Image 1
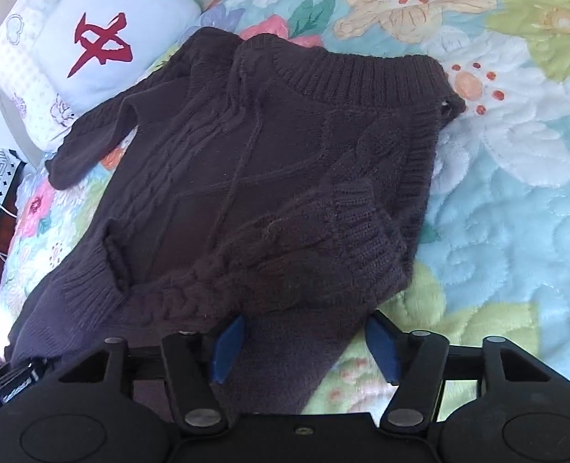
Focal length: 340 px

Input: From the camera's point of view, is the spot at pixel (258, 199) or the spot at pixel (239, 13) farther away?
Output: spot at pixel (239, 13)
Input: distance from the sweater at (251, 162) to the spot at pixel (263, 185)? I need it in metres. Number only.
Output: 0.025
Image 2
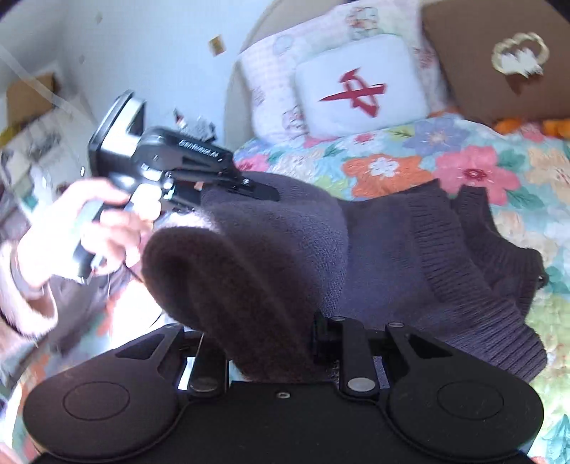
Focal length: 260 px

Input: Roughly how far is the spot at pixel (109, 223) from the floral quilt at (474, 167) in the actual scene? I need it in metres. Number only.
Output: 0.533
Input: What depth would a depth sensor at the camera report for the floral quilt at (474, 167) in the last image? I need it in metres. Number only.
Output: 0.366
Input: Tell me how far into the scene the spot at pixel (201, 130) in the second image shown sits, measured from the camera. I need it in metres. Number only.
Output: 1.299
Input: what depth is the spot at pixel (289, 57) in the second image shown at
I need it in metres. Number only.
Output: 0.660
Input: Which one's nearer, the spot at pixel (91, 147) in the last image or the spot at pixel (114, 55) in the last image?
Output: spot at pixel (91, 147) in the last image
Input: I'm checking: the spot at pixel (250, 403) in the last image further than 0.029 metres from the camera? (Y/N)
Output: Y
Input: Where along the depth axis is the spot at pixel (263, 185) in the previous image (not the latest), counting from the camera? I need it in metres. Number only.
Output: 0.229
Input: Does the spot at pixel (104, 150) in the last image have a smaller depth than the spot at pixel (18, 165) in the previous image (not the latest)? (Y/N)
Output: Y
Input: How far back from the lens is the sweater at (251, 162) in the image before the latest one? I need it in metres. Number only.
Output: 0.242
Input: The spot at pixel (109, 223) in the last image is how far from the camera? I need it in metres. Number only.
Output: 0.195
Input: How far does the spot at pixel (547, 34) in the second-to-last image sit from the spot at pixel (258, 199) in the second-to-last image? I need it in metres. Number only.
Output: 0.249
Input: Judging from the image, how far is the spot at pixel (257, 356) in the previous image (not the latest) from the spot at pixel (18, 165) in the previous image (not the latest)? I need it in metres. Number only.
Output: 1.486
